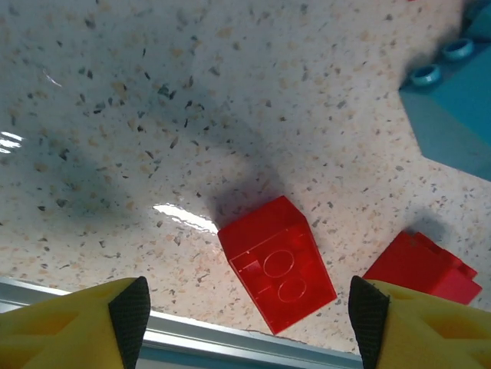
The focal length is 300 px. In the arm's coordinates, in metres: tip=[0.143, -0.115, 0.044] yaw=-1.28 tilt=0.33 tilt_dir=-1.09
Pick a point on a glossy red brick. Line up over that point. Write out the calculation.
Glossy red brick: at (270, 247)
Going straight down, the gripper lands at: (236, 264)
Offset right in the image ≈ 0.012 m
Offset up in the image ≈ 0.006 m
Image right, in the arm's axes = (cos(yaw), sin(yaw)) = (cos(-1.28), sin(-1.28)) = (0.287, -0.958)
Image up, in the arm's axes = (-sin(yaw), cos(yaw)) = (0.958, 0.287)
Move = offset right · image right + offset up · image up = 0.012 · (0.287, -0.958) + 0.006 · (0.958, 0.287) = (0.009, -0.010) m
Goal = tip + move = (0.143, -0.115) + (0.009, -0.010) = (0.152, -0.125) m
Length of the move = √(0.009² + (-0.010)²) = 0.013 m
Lined up already (within 0.02 m)? 0.013 < 0.02, so yes
